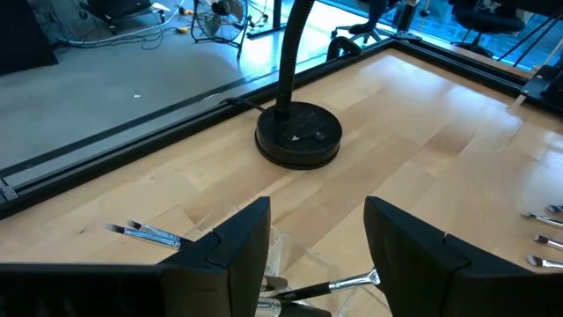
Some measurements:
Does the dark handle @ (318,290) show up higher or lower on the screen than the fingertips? Lower.
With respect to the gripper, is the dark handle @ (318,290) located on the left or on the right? right
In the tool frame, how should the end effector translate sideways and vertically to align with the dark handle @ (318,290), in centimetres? 1.5 right; 10.7 down
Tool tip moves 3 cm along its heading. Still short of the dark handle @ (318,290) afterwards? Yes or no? Yes.
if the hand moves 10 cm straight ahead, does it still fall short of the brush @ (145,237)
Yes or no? No.
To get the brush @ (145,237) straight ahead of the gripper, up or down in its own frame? down
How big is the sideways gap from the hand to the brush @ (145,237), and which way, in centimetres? 10.4 left
